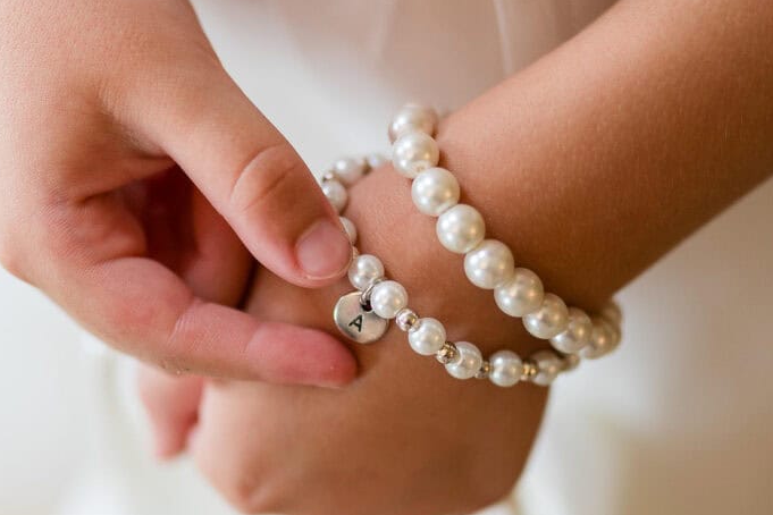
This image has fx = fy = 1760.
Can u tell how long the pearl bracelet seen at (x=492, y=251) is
0.054 m

